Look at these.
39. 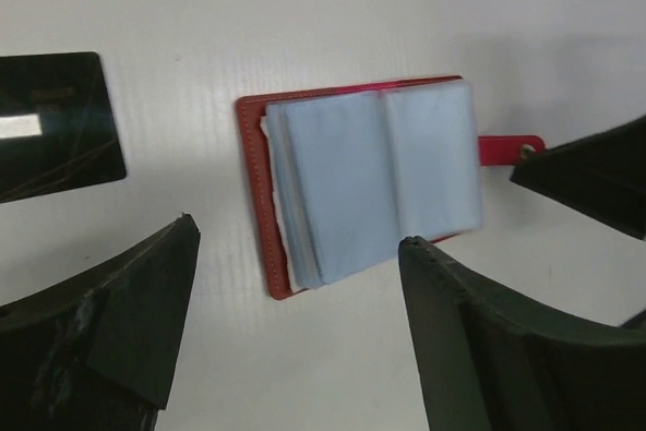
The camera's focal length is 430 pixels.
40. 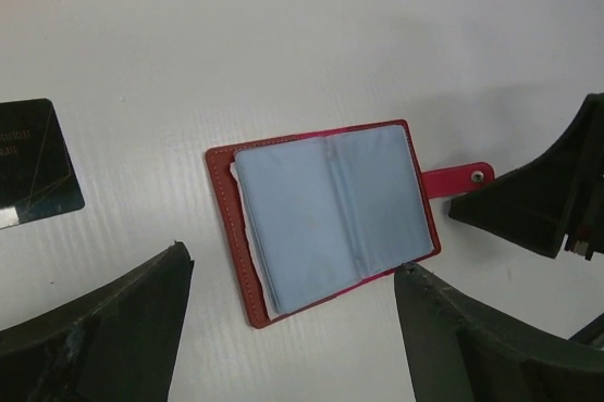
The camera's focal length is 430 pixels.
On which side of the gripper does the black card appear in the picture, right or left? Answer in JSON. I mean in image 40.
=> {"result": "left"}
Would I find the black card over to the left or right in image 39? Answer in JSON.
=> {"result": "left"}
